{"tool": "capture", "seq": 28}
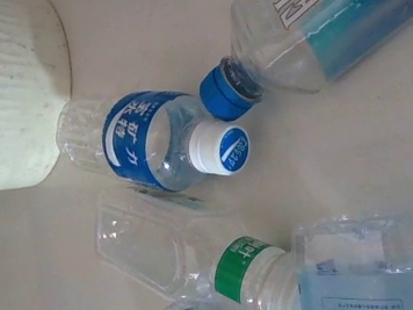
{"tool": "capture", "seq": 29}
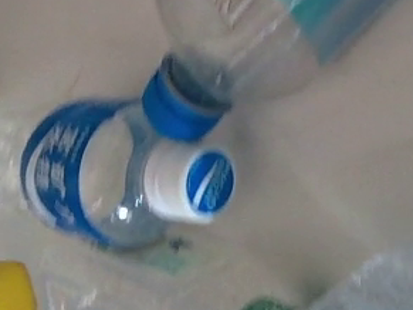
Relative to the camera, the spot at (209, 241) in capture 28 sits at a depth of twenty-five centimetres.
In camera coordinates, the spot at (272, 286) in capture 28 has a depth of twenty-two centimetres.
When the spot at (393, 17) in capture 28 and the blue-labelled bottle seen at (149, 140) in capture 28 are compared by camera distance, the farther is the blue-labelled bottle seen at (149, 140) in capture 28.
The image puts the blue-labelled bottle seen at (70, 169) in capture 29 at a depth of twenty-three centimetres.
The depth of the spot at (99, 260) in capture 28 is forty-two centimetres.
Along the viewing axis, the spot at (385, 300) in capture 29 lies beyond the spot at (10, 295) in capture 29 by seven centimetres.
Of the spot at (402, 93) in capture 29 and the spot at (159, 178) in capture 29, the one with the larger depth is the spot at (159, 178) in capture 29.
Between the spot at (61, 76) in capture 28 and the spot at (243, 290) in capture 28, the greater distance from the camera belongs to the spot at (61, 76) in capture 28.
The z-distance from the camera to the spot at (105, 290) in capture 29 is twenty-six centimetres.
